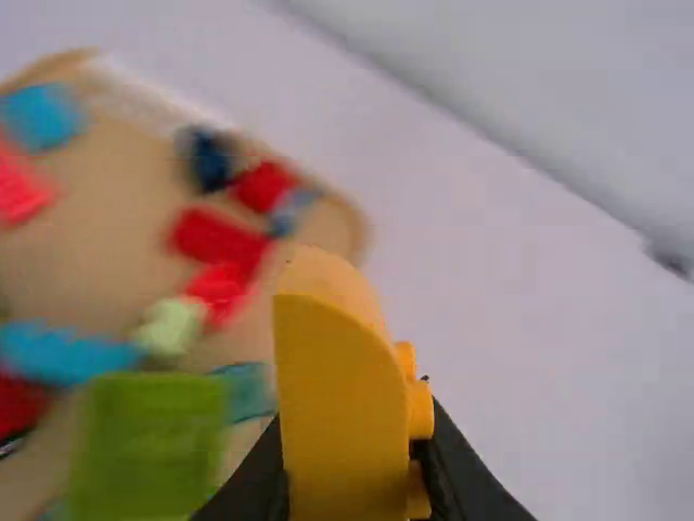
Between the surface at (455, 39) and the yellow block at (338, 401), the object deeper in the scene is the surface at (455, 39).
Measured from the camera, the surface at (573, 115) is forty-four centimetres away.
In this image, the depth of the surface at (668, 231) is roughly fifty-one centimetres.
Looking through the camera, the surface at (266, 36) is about forty-one centimetres away.
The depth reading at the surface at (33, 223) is twenty-six centimetres.
